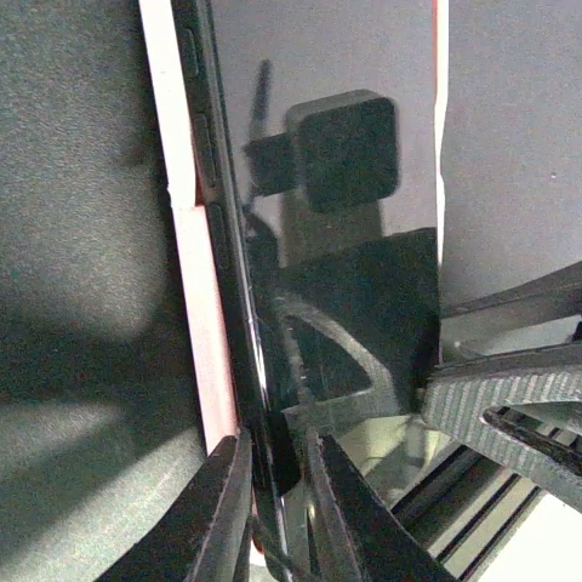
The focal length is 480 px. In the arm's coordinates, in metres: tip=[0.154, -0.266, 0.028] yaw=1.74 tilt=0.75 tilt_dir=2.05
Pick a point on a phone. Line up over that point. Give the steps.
Phone: pixel (313, 93)
Where the gripper would land: (274, 457)
Gap right in the image ≈ 0.013 m
Gap up in the image ≈ 0.070 m
Image right, in the arm's axes = (cos(yaw), sin(yaw)) = (cos(1.74), sin(1.74)) = (-0.168, 0.986)
Image up, in the arm's axes = (-sin(yaw), cos(yaw)) = (-0.986, -0.168)
Move = gap right × image right + gap up × image up = 0.013 × (-0.168, 0.986) + 0.070 × (-0.986, -0.168) = (-0.071, 0.001) m
Target = tip + move = (0.154, -0.266) + (-0.071, 0.001) = (0.083, -0.265) m
Length of the move = √((-0.071)² + 0.001²) = 0.071 m
Already lined up (within 0.02 m)? 0.071 ≥ 0.02, so no
